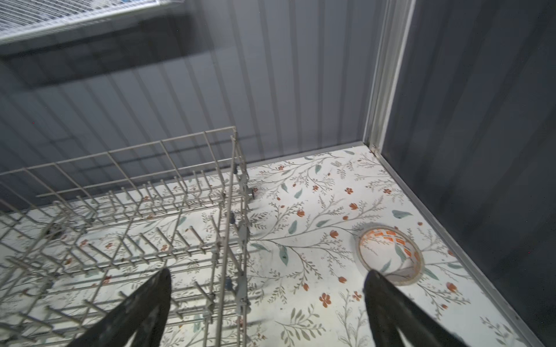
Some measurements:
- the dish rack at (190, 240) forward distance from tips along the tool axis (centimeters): 23.6
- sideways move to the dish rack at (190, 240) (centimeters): left: 15.6
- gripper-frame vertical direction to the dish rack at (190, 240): down
